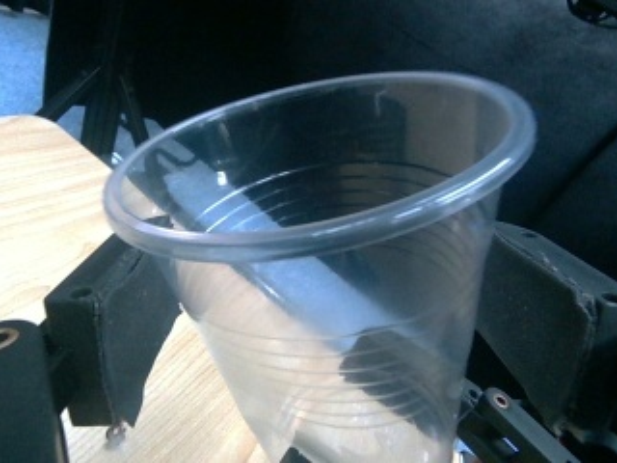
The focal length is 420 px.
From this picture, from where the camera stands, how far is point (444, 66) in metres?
0.938

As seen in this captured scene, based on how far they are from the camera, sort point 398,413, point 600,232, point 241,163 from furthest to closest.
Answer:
point 600,232 → point 241,163 → point 398,413

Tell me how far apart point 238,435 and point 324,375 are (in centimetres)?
19.8

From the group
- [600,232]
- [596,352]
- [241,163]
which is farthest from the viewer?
[600,232]

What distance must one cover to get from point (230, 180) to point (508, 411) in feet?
0.365

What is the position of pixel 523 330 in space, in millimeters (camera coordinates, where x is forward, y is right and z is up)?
(84, 42, -19)

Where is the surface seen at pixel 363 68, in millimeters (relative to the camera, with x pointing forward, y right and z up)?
(1030, 133, 398)

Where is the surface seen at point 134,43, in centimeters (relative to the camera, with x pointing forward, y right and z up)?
(119.2, -51.1, 55.1)

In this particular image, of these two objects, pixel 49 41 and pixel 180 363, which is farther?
pixel 49 41

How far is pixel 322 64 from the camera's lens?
1079 millimetres

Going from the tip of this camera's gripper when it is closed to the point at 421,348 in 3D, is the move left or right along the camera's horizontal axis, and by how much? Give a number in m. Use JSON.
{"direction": "right", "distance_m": 0.019}

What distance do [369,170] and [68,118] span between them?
1.540 meters

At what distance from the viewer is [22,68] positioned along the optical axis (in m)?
1.532

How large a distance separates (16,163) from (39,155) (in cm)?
2.3

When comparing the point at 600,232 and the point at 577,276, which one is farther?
the point at 600,232

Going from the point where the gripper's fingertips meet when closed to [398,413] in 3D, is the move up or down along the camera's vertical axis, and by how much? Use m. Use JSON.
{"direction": "down", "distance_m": 0.032}

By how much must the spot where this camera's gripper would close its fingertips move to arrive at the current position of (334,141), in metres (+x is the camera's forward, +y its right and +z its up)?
(0.002, 0.004, 0.032)

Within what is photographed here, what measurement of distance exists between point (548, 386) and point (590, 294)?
0.064 ft

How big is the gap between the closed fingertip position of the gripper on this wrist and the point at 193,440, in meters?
0.180

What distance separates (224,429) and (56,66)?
4.192ft

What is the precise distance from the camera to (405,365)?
8.5 cm

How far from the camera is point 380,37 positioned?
99.4cm

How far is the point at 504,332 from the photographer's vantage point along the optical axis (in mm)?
90

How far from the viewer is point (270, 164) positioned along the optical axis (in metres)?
0.127

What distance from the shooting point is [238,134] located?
10.9 centimetres

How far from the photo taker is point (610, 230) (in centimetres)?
84.5

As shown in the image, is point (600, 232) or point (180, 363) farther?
point (600, 232)
